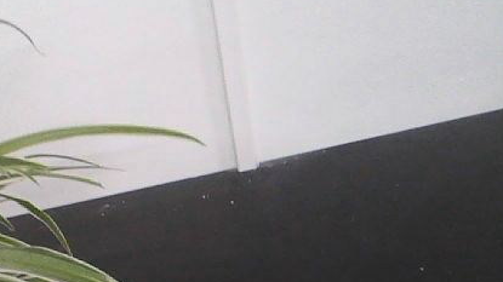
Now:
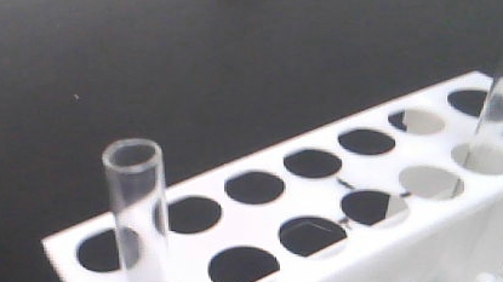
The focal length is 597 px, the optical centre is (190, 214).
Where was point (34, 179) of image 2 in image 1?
out of view
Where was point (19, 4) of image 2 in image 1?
[360, 158]
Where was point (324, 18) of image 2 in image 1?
out of view
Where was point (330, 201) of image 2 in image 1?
out of view
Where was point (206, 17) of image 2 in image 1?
out of view
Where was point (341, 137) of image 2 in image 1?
out of view
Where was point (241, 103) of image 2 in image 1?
out of view
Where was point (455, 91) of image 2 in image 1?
out of view
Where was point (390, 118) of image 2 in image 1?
out of view
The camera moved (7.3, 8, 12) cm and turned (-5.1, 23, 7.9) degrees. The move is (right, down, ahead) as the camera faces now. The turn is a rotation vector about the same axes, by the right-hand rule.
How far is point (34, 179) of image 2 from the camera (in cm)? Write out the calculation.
Same point in image 1: out of view, so can't triangulate
Depth by eye ≈ 40.6 cm
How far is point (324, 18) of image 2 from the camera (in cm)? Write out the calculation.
Same point in image 1: out of view, so can't triangulate
Depth by eye ≈ 58.9 cm
